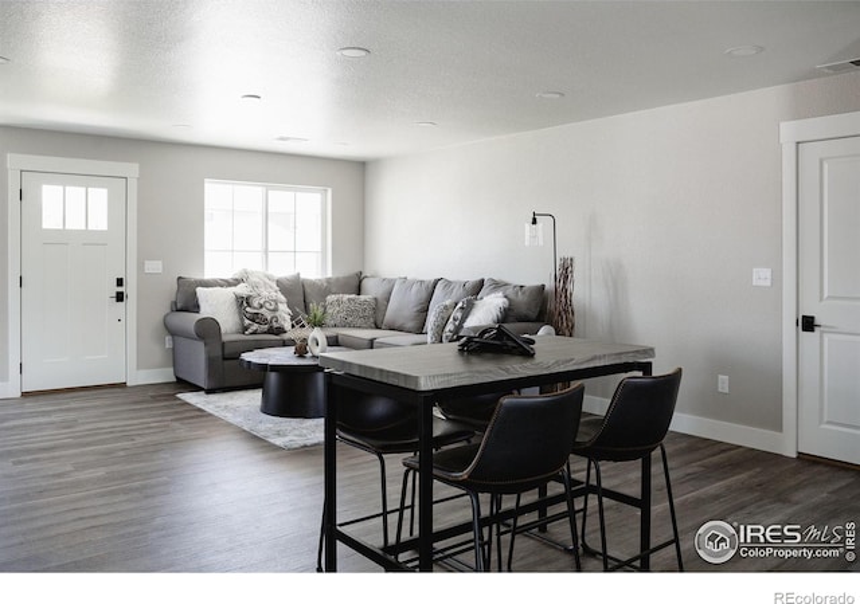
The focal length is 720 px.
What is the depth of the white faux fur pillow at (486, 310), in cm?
585.9
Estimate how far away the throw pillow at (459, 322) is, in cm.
597.7
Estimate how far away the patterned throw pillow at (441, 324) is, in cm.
618.0
